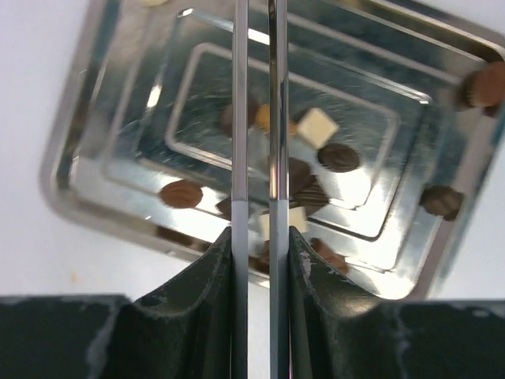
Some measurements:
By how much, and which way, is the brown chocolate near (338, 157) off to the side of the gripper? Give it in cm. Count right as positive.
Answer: 6.0
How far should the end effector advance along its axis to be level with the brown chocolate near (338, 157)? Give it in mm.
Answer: 112
